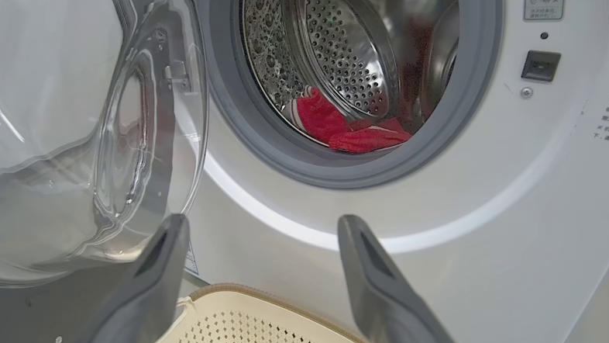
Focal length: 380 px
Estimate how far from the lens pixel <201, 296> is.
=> 0.492m
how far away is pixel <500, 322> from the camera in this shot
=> 0.396m
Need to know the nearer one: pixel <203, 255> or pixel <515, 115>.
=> pixel <515, 115>
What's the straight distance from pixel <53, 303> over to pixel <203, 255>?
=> 0.372m
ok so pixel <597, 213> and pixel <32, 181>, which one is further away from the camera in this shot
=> pixel <597, 213>
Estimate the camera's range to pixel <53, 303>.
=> 0.247m
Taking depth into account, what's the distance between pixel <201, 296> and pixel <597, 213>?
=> 0.418m
